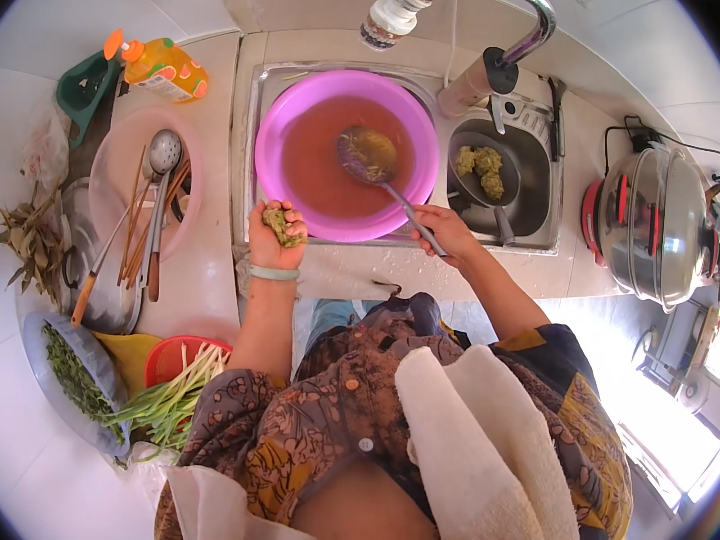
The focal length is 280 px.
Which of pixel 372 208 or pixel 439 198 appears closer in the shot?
pixel 439 198

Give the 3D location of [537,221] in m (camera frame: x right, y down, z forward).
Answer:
(0.454, -0.120, 0.594)

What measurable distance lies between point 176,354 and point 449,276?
635mm

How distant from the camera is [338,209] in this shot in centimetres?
60.9

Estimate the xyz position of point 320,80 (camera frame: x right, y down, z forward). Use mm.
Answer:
(-73, -374, 449)

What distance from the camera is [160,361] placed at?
512 mm

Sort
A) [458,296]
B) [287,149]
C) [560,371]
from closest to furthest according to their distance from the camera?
[560,371] → [287,149] → [458,296]

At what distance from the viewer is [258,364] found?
0.33 metres

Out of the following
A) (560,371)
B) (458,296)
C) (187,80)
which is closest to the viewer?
(560,371)

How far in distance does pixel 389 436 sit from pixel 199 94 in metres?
0.59

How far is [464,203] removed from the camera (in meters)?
0.64

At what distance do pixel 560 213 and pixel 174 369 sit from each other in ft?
3.30

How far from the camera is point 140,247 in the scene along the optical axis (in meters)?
0.38

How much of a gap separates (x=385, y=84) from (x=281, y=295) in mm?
441

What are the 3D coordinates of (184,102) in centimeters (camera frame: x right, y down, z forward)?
(-33.5, -32.5, 38.1)

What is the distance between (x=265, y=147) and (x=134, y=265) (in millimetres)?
332

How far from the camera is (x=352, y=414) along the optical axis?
20.8 centimetres

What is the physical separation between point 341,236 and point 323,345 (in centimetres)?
21.1

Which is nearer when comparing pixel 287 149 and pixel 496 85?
pixel 496 85

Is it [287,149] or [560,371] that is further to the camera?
[287,149]

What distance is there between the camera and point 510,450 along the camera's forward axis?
5.23 inches

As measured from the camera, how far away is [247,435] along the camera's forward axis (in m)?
0.24

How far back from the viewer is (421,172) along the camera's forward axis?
1.711 feet
